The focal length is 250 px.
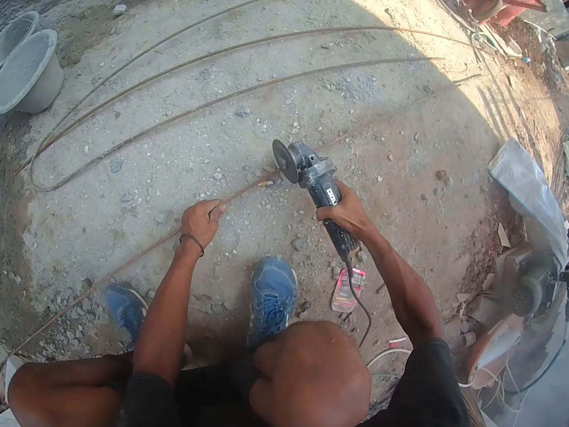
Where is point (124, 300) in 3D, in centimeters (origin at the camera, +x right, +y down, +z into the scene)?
(-38.3, 20.7, 46.5)

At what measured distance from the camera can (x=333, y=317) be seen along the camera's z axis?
62.7 cm

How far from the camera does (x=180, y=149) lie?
0.53 meters

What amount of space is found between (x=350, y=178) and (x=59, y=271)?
837 millimetres

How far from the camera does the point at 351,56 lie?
0.62 m

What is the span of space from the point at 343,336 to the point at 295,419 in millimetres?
85

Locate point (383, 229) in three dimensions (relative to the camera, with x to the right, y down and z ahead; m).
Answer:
(0.281, 0.044, 0.650)

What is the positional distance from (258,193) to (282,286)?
220mm

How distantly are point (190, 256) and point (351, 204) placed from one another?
0.32 m

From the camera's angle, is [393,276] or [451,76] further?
[451,76]

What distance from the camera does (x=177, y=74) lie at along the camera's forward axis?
0.51 meters

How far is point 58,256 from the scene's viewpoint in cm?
42.2

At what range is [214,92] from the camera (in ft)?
1.78

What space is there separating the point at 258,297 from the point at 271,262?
8.2 centimetres

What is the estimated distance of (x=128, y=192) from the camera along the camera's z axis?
1.591 ft

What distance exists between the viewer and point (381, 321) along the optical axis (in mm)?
654

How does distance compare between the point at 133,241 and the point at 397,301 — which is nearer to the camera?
the point at 397,301

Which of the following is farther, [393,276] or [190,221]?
[190,221]

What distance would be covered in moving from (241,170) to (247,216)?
10.9 cm

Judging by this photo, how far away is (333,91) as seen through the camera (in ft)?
2.00

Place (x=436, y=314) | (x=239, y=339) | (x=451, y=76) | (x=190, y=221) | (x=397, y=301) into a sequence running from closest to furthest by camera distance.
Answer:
(x=436, y=314)
(x=397, y=301)
(x=190, y=221)
(x=239, y=339)
(x=451, y=76)

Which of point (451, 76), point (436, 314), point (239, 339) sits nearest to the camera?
point (436, 314)

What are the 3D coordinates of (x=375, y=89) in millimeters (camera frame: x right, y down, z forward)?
(277, -374, 630)
